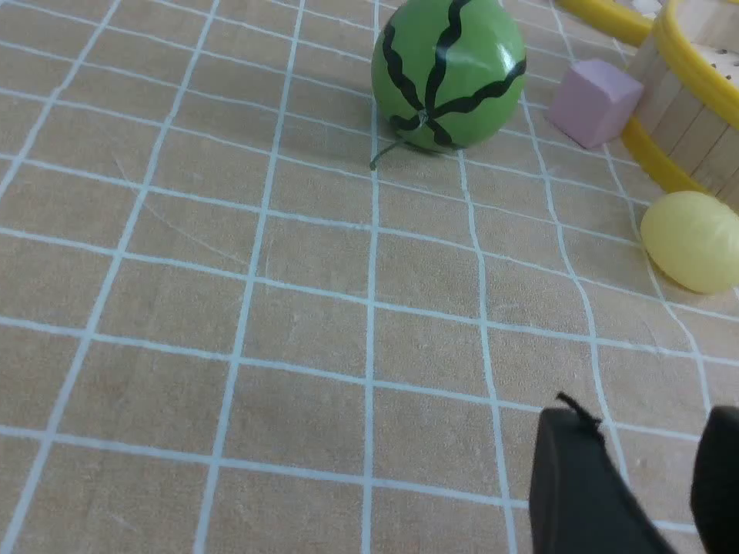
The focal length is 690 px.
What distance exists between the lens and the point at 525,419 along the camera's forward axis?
25.2cm

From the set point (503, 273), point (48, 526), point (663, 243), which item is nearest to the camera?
point (48, 526)

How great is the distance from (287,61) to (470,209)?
0.14 metres

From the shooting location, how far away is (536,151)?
1.276ft

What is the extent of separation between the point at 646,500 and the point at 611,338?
0.247ft

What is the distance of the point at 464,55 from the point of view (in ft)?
1.02

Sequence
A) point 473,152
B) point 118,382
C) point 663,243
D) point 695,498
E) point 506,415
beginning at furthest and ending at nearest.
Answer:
point 473,152, point 663,243, point 506,415, point 118,382, point 695,498

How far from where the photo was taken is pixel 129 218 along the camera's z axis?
26.6cm

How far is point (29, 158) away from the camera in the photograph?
27.5 cm

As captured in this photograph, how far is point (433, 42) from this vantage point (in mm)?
310

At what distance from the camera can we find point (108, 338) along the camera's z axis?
22.7cm

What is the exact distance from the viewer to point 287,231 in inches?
11.23

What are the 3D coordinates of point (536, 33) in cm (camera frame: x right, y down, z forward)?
(12.1, -17.6, 50.7)

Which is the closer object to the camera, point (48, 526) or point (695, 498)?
point (695, 498)

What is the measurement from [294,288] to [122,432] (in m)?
0.09

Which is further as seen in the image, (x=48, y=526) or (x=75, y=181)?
(x=75, y=181)

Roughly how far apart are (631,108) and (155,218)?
0.943 ft

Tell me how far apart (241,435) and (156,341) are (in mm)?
44

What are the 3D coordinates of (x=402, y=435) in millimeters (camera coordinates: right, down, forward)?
(11, 53, 232)

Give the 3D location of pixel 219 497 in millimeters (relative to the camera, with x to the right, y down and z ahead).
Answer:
(-43, 63, 200)

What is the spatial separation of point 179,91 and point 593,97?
22.5 cm

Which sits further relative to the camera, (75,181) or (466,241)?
(466,241)

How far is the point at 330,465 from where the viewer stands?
217 millimetres
